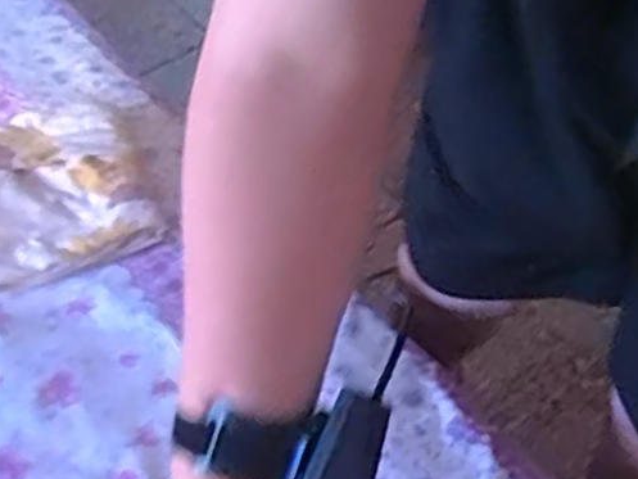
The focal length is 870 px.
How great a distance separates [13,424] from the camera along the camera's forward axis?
0.76 metres

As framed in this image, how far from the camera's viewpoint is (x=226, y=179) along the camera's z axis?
0.40 meters

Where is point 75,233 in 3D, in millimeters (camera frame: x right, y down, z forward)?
(-244, -6, 863)

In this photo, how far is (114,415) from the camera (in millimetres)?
774

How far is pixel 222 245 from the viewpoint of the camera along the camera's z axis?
16.10 inches

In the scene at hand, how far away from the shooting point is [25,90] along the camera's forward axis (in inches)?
42.32

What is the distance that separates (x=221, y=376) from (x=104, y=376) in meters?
0.41

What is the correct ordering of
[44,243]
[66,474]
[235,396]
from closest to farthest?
[235,396], [66,474], [44,243]

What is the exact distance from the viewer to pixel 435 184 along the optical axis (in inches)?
27.26

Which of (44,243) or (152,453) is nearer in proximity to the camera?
(152,453)

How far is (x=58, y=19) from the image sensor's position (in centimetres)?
123.2

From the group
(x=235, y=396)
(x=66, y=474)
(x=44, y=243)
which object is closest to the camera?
(x=235, y=396)

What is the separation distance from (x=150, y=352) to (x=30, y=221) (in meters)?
0.19

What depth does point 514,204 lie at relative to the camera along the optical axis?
0.67 meters

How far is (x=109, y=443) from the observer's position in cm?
75.2

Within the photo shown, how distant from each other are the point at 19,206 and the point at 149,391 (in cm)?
24.6

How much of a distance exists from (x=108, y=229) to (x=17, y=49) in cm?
44.0

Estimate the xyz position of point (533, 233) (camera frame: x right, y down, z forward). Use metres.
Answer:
(0.169, -0.005, 0.693)

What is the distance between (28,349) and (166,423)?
6.02 inches

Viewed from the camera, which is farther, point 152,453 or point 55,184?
point 55,184

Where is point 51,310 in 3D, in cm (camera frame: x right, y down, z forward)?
(-26.1, 6.9, 84.3)

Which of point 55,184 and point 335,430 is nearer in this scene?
point 335,430

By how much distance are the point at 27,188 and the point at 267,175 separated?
1.885 feet
